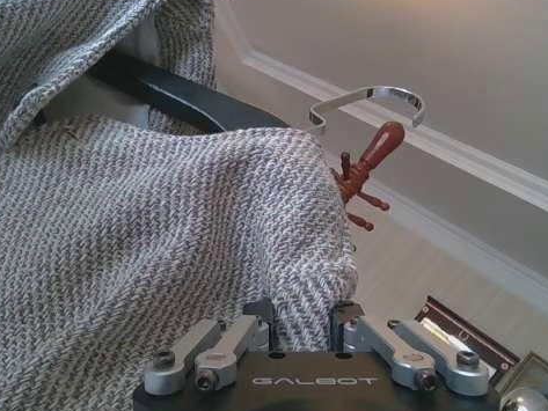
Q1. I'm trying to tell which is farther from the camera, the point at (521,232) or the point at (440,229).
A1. The point at (440,229) is deeper.

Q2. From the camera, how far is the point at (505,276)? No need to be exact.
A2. The point at (505,276) sits about 11 feet away.

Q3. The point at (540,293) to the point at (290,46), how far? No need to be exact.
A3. Roughly 9 feet.

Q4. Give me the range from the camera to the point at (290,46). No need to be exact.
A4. Somewhere near 12 feet.

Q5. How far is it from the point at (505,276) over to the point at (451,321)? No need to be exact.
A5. 2 feet or so.

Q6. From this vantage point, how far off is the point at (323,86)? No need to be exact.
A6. Depth: 12 feet.

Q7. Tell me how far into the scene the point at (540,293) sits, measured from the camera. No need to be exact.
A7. About 11 feet from the camera.

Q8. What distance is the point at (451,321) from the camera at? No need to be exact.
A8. Somewhere near 11 feet.

